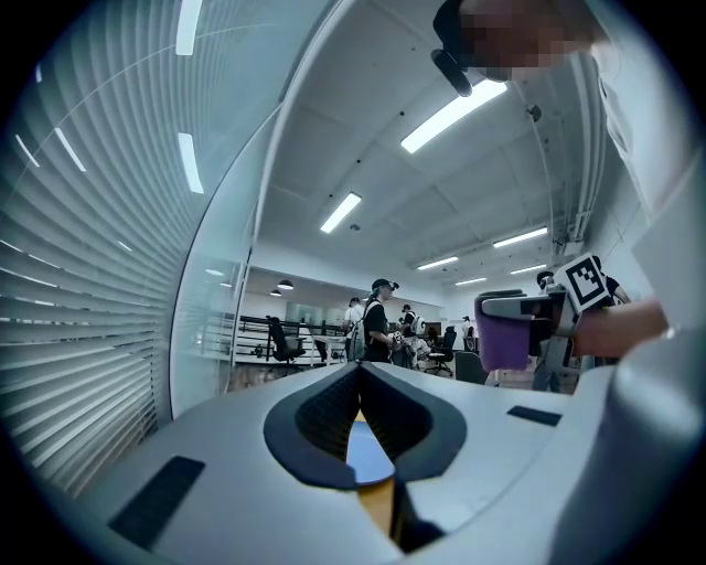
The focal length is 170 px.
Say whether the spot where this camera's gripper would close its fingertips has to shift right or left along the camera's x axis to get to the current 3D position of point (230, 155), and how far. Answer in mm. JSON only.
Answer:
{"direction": "left", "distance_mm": 527}

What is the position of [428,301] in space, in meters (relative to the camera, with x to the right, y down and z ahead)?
(3.073, 0.901, 6.675)

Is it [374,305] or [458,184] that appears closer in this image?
[374,305]

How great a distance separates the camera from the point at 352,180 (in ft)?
9.74

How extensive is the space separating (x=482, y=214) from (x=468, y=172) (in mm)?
1363

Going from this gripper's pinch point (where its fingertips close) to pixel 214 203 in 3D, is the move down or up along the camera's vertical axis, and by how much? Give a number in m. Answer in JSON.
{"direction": "up", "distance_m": 0.369}

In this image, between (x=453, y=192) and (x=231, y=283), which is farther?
(x=453, y=192)

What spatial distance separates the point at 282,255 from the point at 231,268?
2593mm

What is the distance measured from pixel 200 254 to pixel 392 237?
470.2 centimetres

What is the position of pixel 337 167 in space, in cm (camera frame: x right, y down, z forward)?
(-33.2, -202.7, 264.0)

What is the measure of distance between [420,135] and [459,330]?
6156 millimetres

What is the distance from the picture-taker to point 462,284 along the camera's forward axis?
5759mm

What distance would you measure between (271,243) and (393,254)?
152.16 inches

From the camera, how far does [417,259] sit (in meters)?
5.90

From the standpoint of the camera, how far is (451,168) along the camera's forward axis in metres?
2.45

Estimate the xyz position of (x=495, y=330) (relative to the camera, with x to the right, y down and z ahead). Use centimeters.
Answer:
(19.8, 7.1, 19.0)

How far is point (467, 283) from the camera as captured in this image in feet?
18.61

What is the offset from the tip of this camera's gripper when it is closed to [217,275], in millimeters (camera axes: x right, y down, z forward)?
(-891, -86, 784)

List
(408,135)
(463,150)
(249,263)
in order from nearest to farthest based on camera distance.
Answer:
(408,135) → (463,150) → (249,263)

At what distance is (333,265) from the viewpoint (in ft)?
14.97

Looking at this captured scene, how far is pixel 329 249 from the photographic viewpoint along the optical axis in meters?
4.55

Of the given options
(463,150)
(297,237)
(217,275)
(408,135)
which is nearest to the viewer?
(217,275)

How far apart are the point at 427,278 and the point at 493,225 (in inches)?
144.29

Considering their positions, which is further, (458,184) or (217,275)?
(458,184)

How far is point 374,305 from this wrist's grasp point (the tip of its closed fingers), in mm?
1518

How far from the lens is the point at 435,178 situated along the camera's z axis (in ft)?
8.94

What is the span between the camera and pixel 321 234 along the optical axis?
14.617 ft
